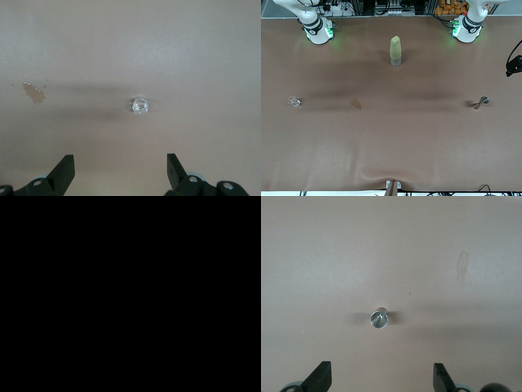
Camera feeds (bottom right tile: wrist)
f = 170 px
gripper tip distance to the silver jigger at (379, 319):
13.8 inches
